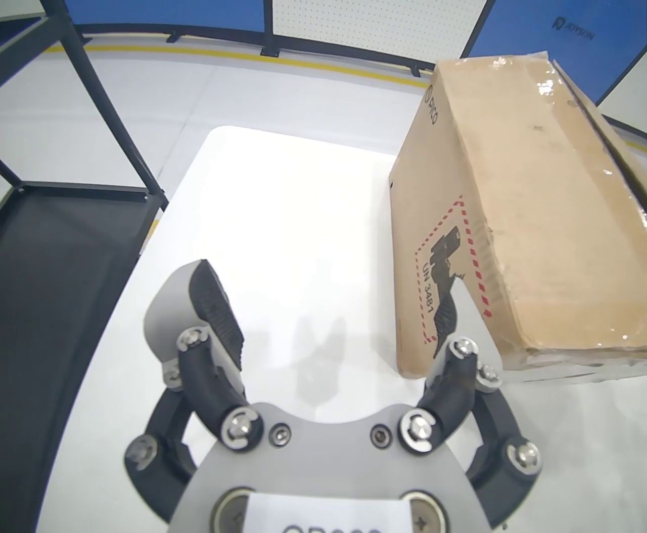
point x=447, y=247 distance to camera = 0.191 metres
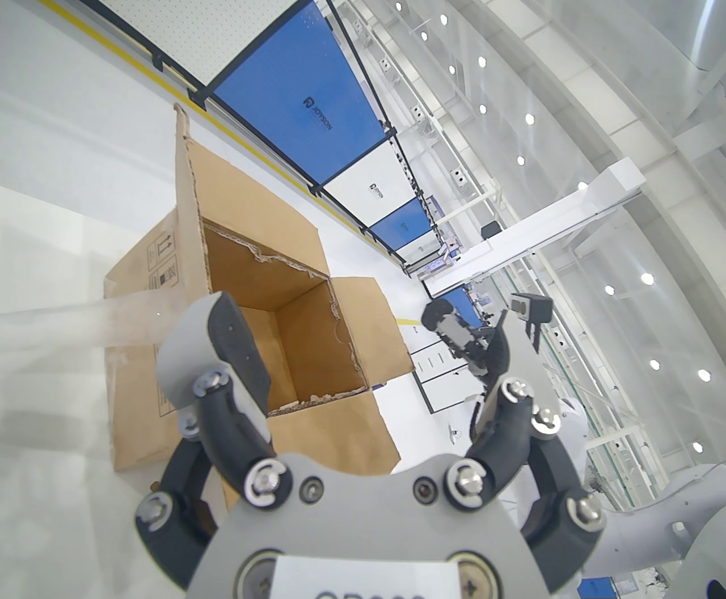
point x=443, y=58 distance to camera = 6.010 metres
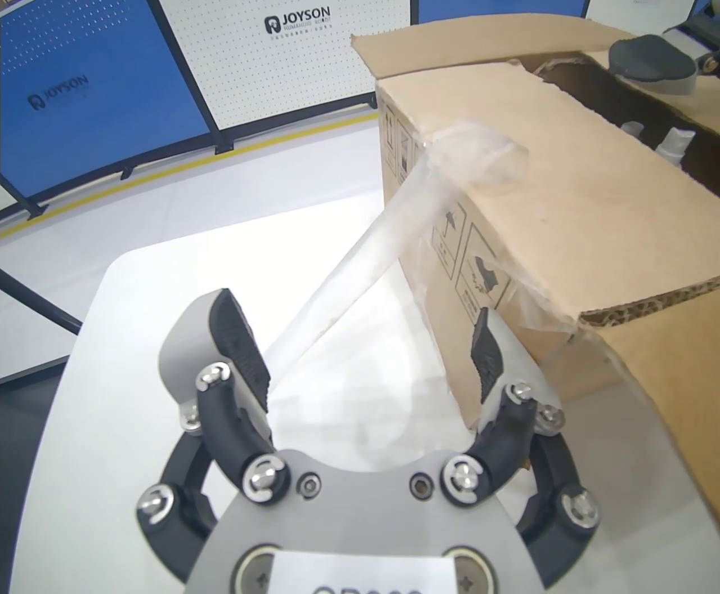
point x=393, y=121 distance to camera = 0.193 metres
